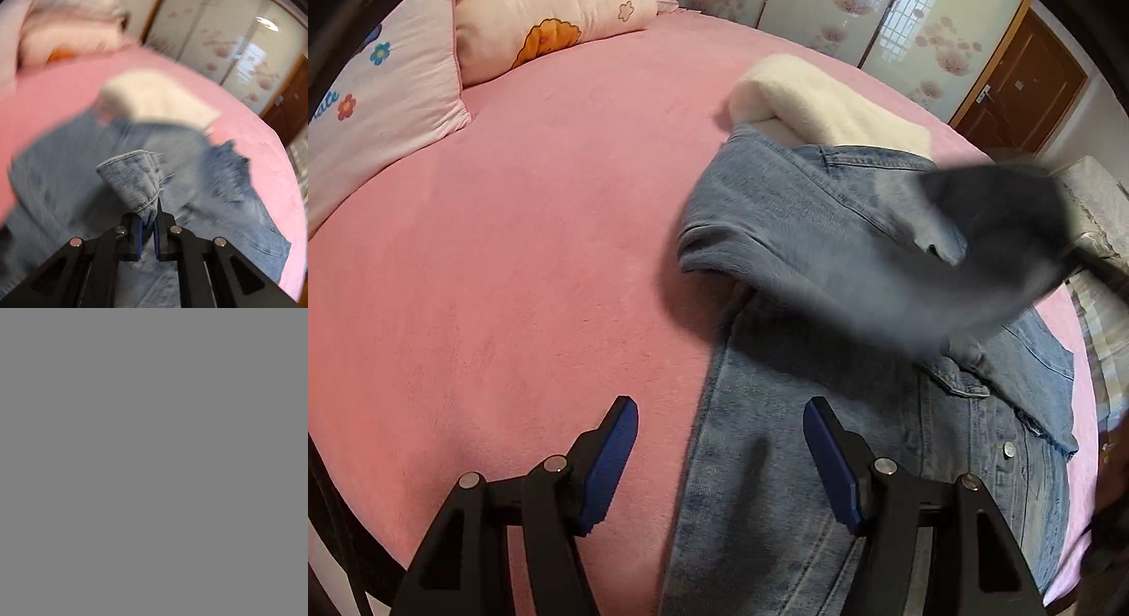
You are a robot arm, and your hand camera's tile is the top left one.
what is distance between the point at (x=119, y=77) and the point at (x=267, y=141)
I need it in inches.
37.1 in.
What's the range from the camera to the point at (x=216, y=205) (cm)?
25.8 cm.
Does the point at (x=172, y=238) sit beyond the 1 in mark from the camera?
Yep.
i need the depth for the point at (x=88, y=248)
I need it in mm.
60 mm.
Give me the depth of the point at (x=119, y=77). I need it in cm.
32.4 cm.
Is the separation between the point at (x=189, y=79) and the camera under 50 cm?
Nope.
